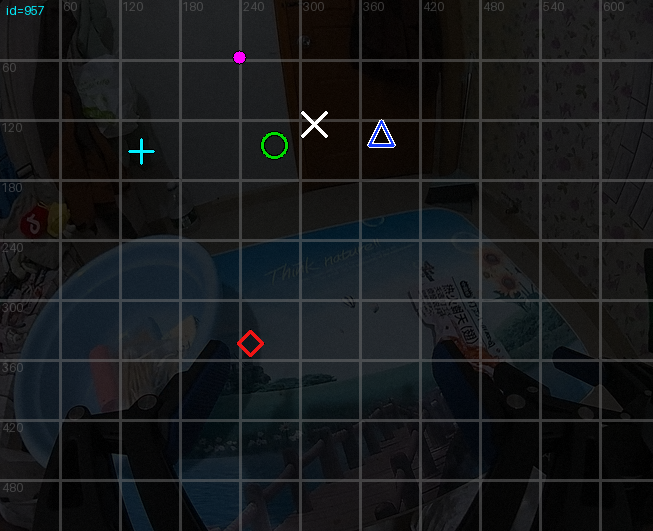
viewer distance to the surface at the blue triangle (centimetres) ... 152.7
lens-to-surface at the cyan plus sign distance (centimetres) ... 103.7
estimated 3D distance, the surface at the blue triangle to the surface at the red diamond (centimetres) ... 158.4
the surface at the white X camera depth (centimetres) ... 141.5
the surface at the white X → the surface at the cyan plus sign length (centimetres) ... 92.2
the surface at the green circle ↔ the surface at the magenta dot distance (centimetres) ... 55.1
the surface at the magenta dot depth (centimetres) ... 107.8
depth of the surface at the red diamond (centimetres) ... 26.7
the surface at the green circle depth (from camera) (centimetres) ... 145.5
